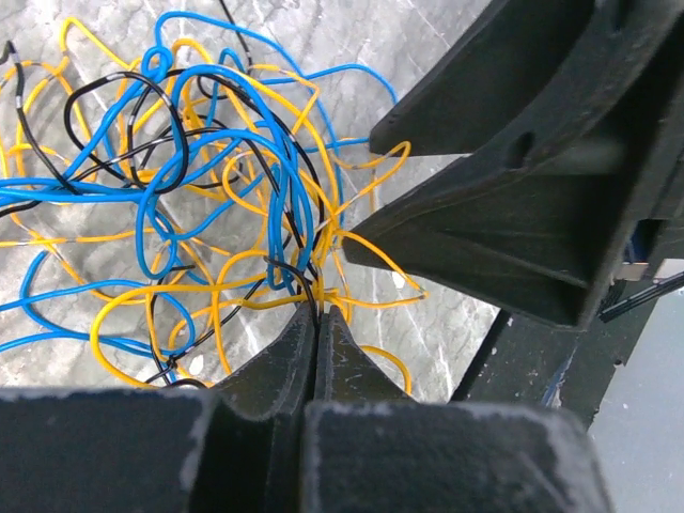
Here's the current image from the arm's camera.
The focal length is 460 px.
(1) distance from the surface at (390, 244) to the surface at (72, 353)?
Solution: 12 cm
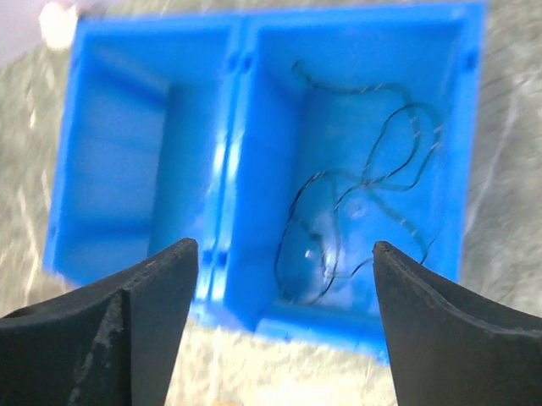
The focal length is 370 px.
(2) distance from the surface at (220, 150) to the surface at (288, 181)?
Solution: 10 cm
